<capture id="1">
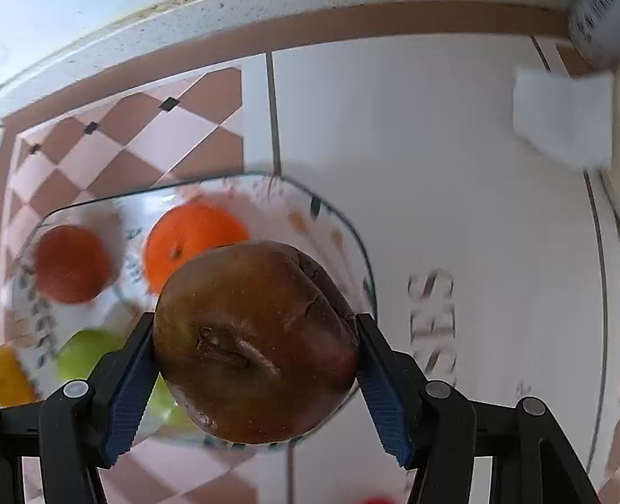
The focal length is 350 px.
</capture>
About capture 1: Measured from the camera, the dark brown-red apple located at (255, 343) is 8.6 cm away.
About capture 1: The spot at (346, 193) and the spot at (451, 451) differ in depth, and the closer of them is the spot at (451, 451).
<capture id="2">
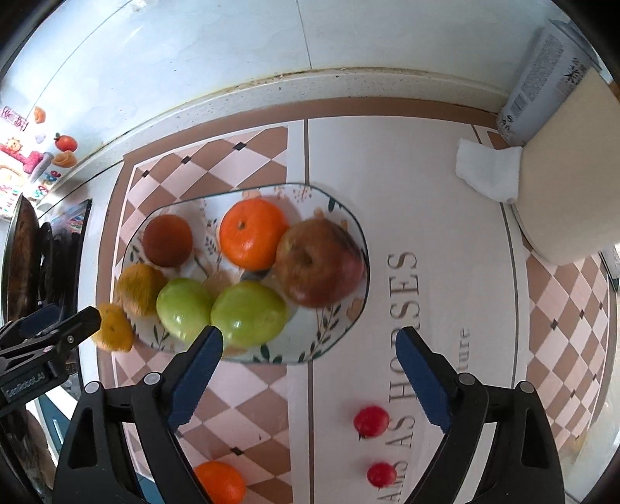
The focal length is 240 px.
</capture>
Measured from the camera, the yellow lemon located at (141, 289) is 18.8 cm away.
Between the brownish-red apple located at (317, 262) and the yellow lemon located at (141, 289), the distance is 17.0 cm.
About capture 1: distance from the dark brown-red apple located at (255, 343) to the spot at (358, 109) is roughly 18.3 cm
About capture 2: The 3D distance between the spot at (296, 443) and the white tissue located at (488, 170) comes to 36.4 cm.
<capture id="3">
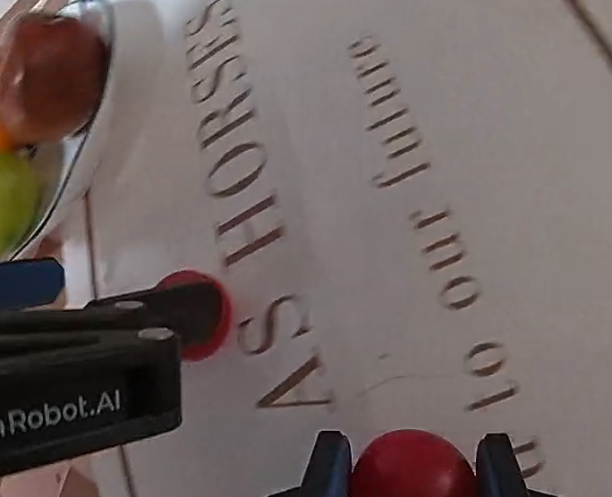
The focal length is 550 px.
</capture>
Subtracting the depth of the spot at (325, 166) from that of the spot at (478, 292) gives -3.9 cm.
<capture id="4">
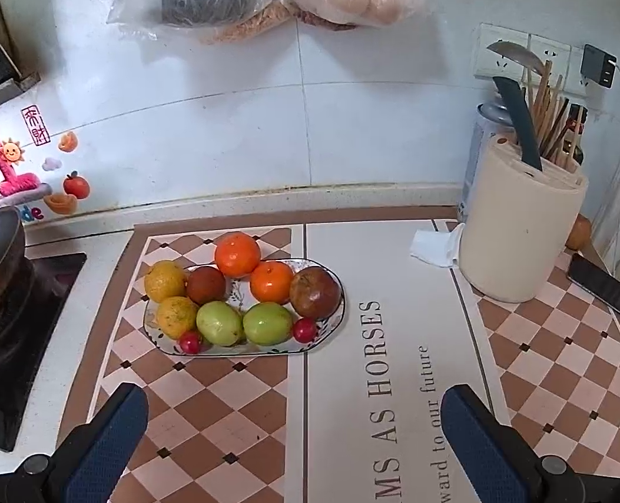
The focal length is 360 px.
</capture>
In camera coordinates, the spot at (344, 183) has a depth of 63.6 cm.
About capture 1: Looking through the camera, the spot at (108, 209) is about 20.7 cm away.
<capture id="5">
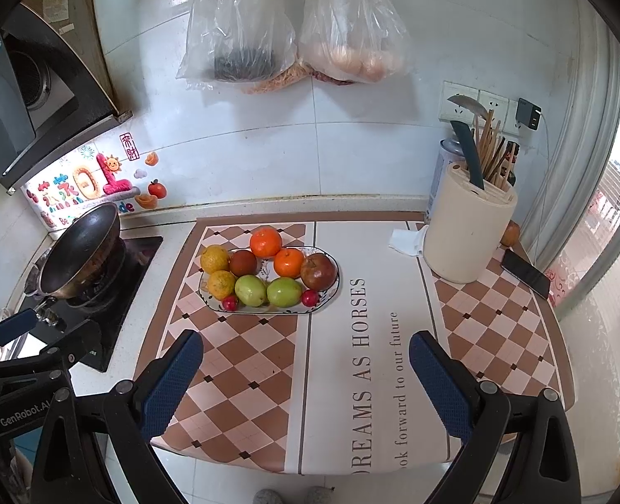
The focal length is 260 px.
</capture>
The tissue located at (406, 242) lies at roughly 54.8 cm from the camera.
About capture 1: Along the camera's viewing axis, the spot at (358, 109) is 21.9 cm out.
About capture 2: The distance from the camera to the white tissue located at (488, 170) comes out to 20.3 cm.
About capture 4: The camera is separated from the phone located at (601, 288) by 47.9 cm.
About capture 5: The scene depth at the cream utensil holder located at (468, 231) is 38.3 cm.
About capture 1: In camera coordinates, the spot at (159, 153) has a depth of 23.5 cm.
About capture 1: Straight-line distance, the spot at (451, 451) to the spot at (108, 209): 23.1 cm.
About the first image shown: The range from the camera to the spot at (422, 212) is 20.5 cm.
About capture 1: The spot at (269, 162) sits 22.2 cm from the camera.
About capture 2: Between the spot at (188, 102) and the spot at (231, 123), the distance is 7.7 cm.
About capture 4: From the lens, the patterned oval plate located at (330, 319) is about 46.5 cm away.
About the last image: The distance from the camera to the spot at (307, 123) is 48.9 cm.
